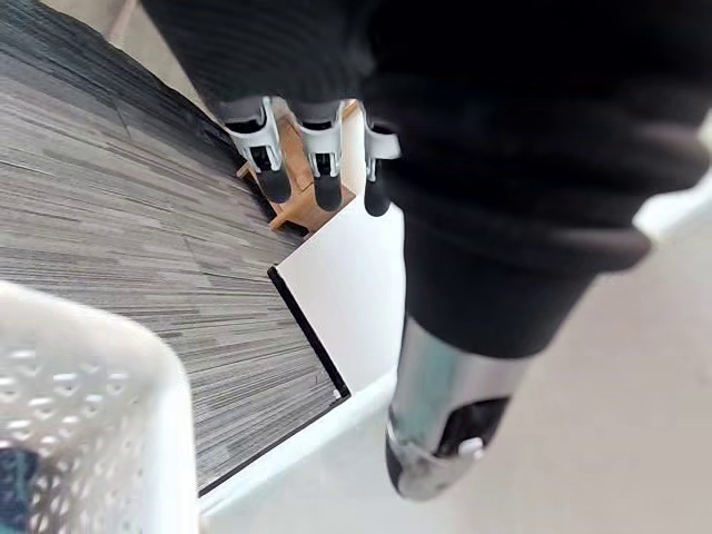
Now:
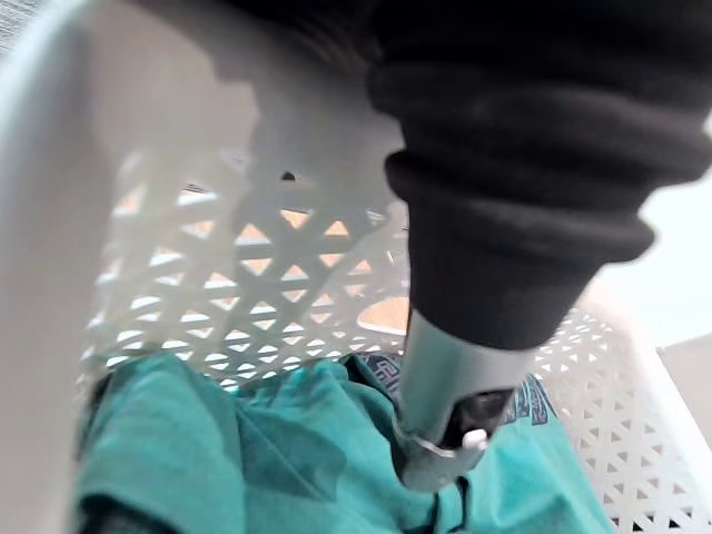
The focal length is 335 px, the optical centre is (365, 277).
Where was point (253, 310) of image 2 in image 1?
out of view
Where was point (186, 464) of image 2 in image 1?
out of view
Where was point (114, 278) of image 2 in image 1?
out of view
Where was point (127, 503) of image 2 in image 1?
out of view
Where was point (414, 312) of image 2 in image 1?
on the gripper
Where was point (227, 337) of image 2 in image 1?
out of view
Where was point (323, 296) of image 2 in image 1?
out of view
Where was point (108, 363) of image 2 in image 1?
out of view
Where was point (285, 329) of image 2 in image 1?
out of view
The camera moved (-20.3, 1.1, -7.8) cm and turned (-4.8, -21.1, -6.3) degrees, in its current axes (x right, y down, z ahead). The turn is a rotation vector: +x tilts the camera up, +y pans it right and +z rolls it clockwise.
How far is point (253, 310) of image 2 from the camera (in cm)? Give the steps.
Match in image 1: out of view, so can't triangulate
Depth by eye ≈ 11.3 cm
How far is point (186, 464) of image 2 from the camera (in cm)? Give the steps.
Match in image 1: out of view, so can't triangulate
Depth by eye ≈ 8.7 cm
